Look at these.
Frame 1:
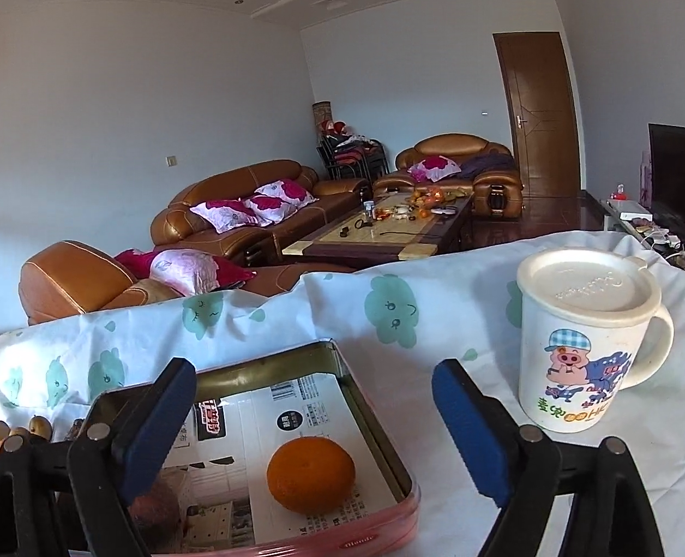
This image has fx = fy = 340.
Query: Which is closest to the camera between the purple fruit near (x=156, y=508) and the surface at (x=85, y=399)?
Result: The purple fruit near (x=156, y=508).
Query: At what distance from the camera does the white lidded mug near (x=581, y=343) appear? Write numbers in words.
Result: Five inches.
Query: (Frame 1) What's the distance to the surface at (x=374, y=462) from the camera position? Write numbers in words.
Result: Seven inches.
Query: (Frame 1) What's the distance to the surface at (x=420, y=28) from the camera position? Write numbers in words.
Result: One hundred thirty inches.
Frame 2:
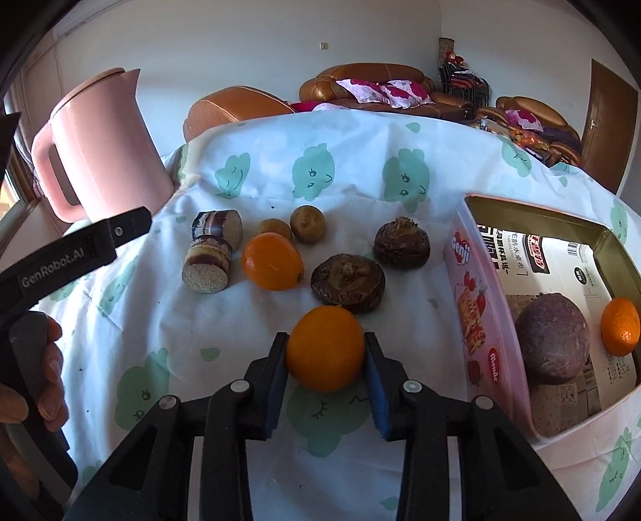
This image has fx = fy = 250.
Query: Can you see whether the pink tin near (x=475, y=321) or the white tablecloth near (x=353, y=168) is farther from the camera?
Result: The white tablecloth.
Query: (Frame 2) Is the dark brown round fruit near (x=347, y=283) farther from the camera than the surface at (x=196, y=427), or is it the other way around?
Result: The dark brown round fruit near (x=347, y=283).
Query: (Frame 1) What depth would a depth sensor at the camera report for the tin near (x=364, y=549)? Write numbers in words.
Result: Five inches.
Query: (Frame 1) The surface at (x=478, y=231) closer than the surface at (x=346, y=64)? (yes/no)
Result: Yes.
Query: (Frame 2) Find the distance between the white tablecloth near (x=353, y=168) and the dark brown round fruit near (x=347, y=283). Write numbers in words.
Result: Five inches.
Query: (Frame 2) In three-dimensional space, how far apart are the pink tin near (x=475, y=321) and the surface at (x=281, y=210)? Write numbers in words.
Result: Seven inches.
